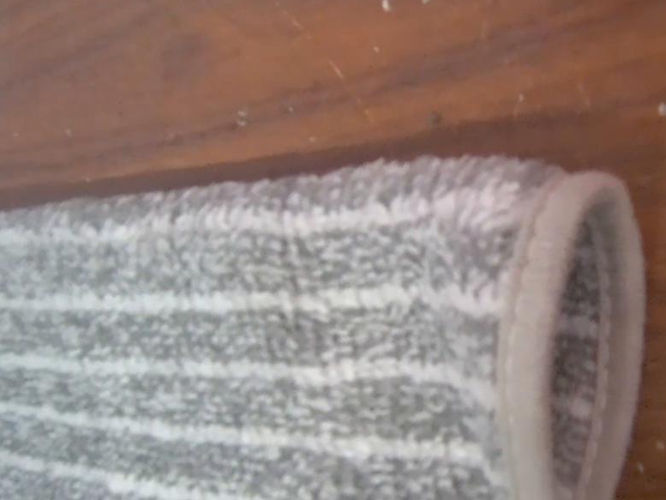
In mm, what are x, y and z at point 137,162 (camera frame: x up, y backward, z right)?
(20, -165, -44)

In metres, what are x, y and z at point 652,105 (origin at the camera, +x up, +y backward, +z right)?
(0.023, -0.087, 0.053)

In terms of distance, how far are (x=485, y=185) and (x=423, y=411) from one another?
1.44 inches

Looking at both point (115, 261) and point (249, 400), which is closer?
point (249, 400)

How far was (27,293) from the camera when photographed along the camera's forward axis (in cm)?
15.4

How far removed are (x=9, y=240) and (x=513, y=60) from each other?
4.69 inches

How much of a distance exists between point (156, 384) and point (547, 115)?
0.09 metres

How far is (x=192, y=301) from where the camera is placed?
0.12 metres

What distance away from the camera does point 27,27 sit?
201mm

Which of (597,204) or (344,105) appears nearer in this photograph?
(597,204)

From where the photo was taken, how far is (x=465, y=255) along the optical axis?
0.09 m

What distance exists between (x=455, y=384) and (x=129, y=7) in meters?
0.13

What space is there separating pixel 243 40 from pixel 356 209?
63mm

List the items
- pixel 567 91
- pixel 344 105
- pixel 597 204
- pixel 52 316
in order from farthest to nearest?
pixel 52 316 → pixel 344 105 → pixel 567 91 → pixel 597 204

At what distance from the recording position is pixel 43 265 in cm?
15.1

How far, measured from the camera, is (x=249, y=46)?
0.15 m

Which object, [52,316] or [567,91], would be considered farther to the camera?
[52,316]

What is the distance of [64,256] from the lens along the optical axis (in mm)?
147

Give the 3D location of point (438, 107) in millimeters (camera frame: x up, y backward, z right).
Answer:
(26, -113, 21)

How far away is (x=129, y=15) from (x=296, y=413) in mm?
113

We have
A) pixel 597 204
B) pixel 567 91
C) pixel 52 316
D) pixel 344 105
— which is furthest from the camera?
pixel 52 316

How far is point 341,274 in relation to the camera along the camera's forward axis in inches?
4.13

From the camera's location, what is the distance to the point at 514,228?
7.8 cm
